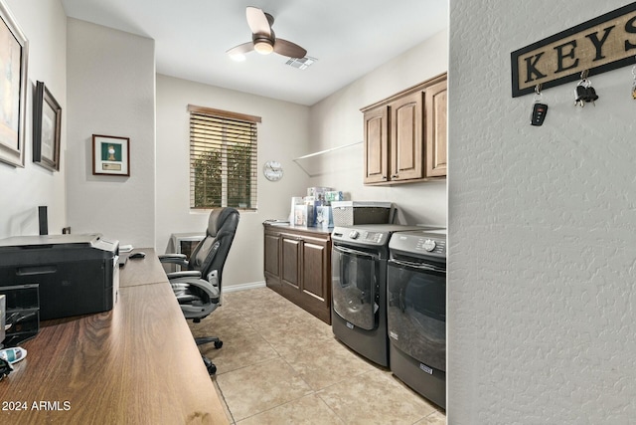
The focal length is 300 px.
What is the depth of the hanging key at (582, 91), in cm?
80.7
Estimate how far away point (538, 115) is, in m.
0.892
